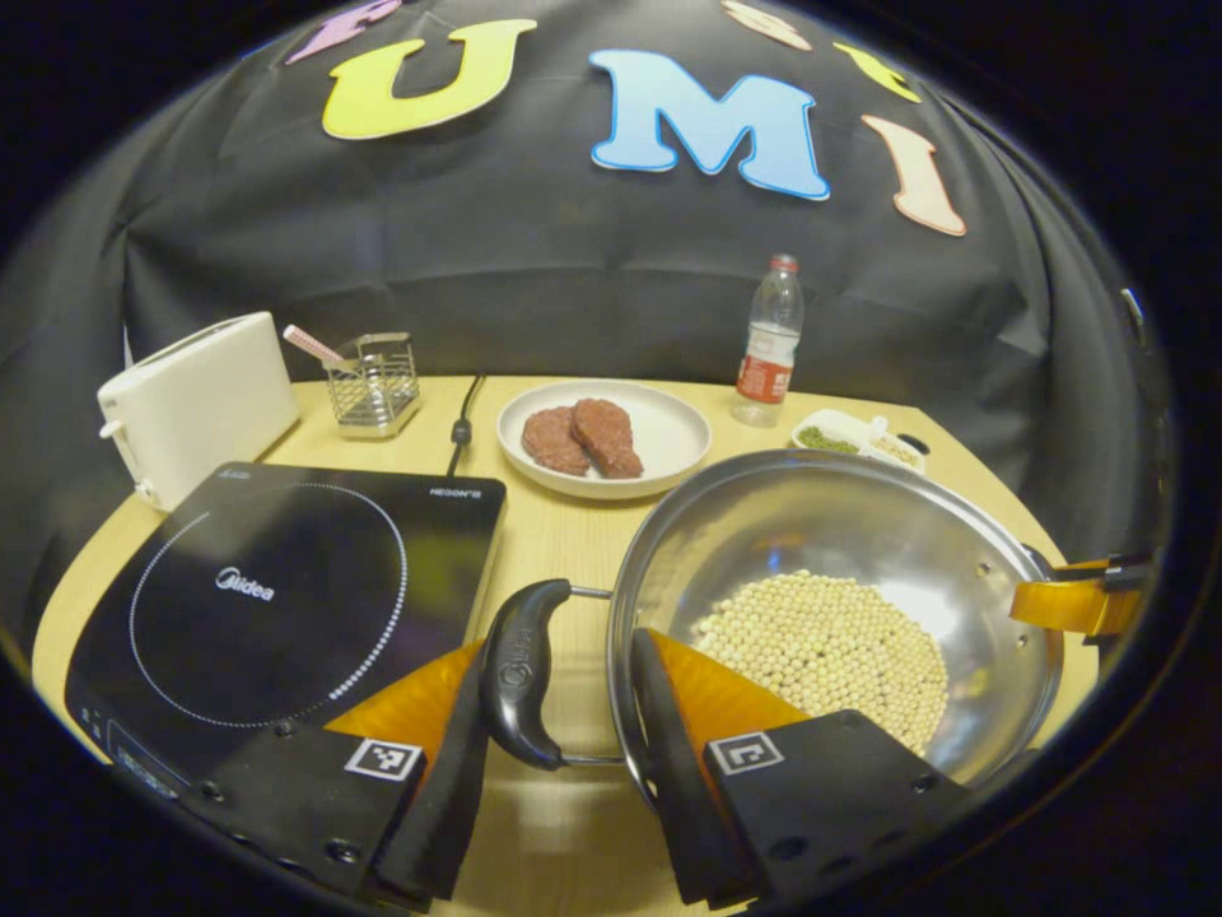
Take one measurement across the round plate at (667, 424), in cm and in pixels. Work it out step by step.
Physical size ~ 20.9 cm
Edges: (499, 439), (710, 439)
Apparent size = 710 - 499 = 211 px
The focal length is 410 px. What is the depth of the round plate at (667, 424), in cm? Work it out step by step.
Depth = focal length * physical size / apparent size = 410 * 20.9 / 211 = 40.6 cm
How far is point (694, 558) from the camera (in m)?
0.203
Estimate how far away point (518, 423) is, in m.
0.419
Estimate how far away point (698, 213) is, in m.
0.401
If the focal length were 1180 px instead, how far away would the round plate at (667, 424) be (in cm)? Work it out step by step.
Depth = focal length * physical size / apparent size = 1180 * 20.9 / 211 = 116.9 cm
